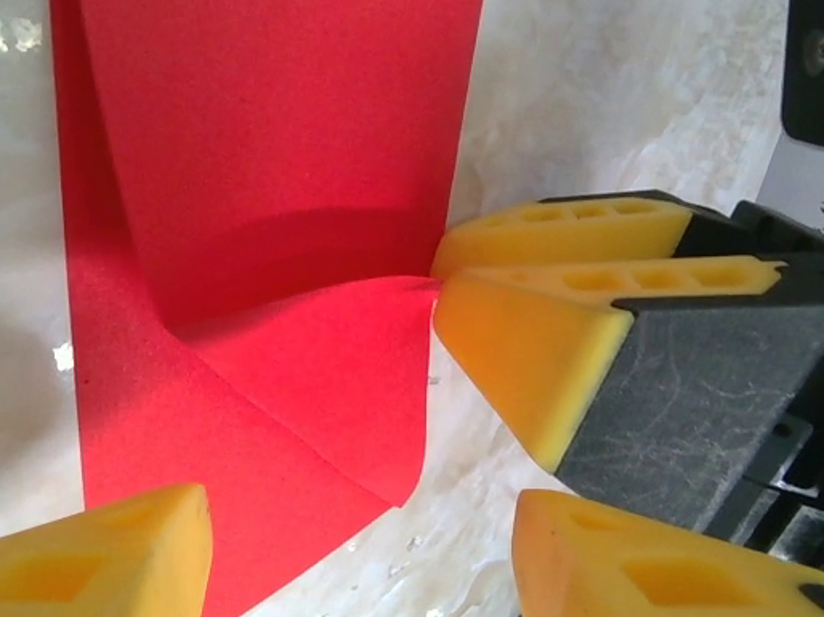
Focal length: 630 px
- wrist-cam gripper alignment to the paper at column 271, row 106: 1 inch to the left and 2 inches up.
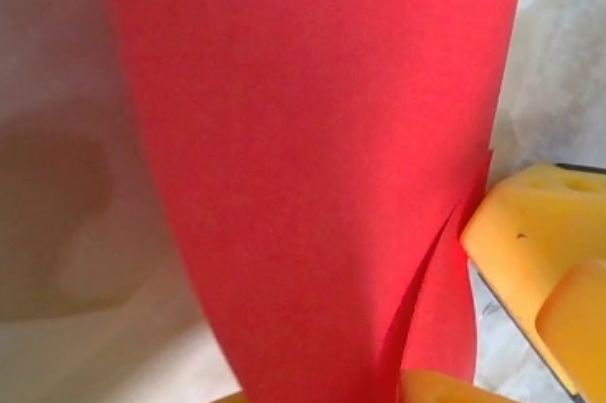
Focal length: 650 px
- wrist-cam gripper alignment to the paper at column 327, row 42: 0 inches to the left and 2 inches up.
